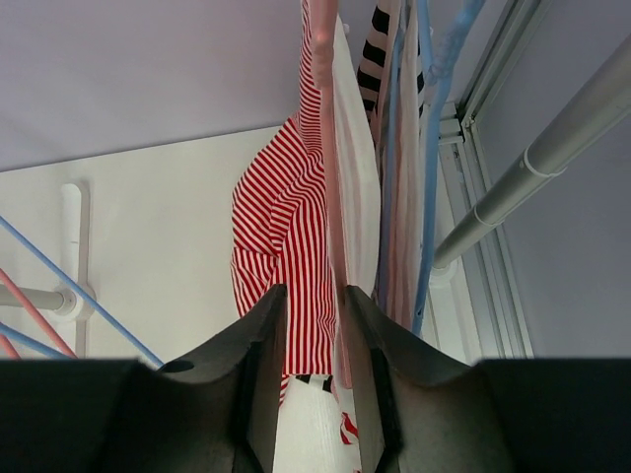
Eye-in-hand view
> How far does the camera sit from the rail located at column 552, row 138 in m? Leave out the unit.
0.174
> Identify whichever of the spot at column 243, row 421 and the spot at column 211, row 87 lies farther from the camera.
spot at column 211, row 87
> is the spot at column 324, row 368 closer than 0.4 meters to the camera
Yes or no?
no
